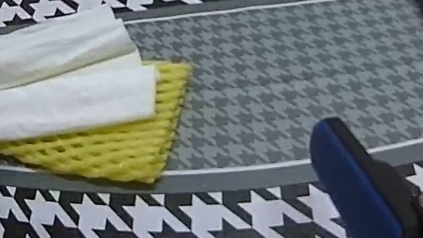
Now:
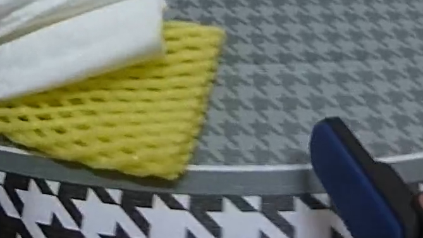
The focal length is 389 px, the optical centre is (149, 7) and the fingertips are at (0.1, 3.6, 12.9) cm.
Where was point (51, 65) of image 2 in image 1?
[61, 116]
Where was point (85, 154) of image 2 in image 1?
[80, 167]
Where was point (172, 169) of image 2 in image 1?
[150, 174]
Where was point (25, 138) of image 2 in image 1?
[32, 157]
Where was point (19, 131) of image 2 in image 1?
[27, 152]
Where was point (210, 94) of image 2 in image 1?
[180, 116]
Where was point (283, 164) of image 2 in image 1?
[240, 166]
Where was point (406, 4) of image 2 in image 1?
[351, 29]
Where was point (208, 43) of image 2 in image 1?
[177, 77]
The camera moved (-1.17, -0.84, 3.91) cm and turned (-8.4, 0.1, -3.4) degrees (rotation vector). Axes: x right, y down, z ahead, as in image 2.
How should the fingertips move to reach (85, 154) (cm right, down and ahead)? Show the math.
In image 1: (80, 167)
Lens distortion: noticeable, but triangulation still works here
Corrected for the turn = (80, 167) rotated by (8.4, -0.1, 3.4) degrees = (75, 100)
Shift in y = 100 - 154 = -54 px
Pixels from centre = 100 - 7 = 93 px
Depth = (focal length · move down - pixels from centre · move ahead) / shift = (389 · (-0.84) - 93 · 3.91) / (-54) = (-326.76 - 363.63) / (-54) = -690.39 / (-54) = 12.8 cm
Right of the camera ≈ -2.2 cm
Down from the camera ≈ 5.2 cm
From the fingertips = (right, down, depth) - fingertips = (-2.2, 5.2, 12.8) - (0.1, 3.6, 12.9) = (-2.3, 1.6, -0.1) cm
Between the fingers? maybe
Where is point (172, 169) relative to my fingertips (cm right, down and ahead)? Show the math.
In image 1: (150, 174)
Lens distortion: noticeable, but triangulation still works here
Corrected for the turn = (150, 174) rotated by (8.4, -0.1, 3.4) degrees = (142, 110)
Shift in y = 110 - 169 = -59 px
Pixels from centre = 110 - 7 = 103 px
Depth = (focal length · move down - pixels from centre · move ahead) / shift = (389 · (-0.84) - 103 · 3.91) / (-59) = (-326.76 - 402.73) / (-59) = -729.49 / (-59) = 12.4 cm
Right of the camera ≈ 0.8 cm
Down from the camera ≈ 5.5 cm
From the fingertips = (right, down, depth) - fingertips = (0.8, 5.5, 12.4) - (0.1, 3.6, 12.9) = (0.7, 1.9, -0.5) cm
Between the fingers? maybe
